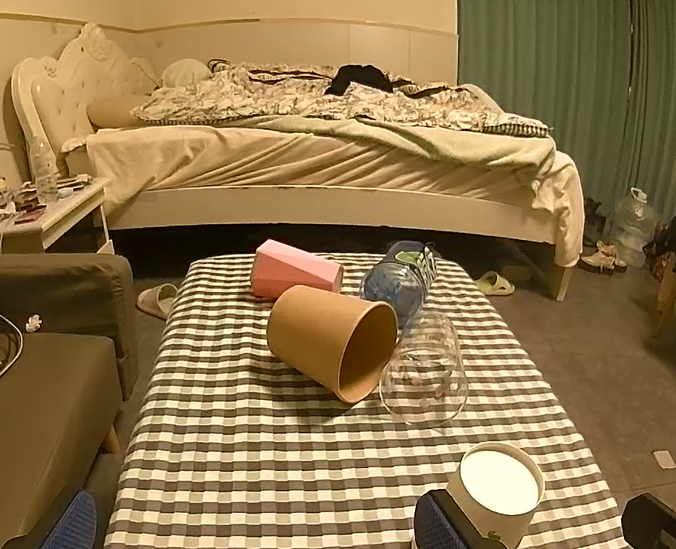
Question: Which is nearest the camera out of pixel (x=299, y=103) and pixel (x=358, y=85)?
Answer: Pixel (x=299, y=103).

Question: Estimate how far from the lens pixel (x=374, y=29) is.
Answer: 8.8 ft.

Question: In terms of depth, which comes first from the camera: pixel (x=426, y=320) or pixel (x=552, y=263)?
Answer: Pixel (x=426, y=320).

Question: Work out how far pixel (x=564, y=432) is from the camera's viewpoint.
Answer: 1.2 ft.

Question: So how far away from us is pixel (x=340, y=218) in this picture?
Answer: 5.2 ft.

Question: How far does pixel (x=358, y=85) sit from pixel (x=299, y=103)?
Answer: 1.8 ft.

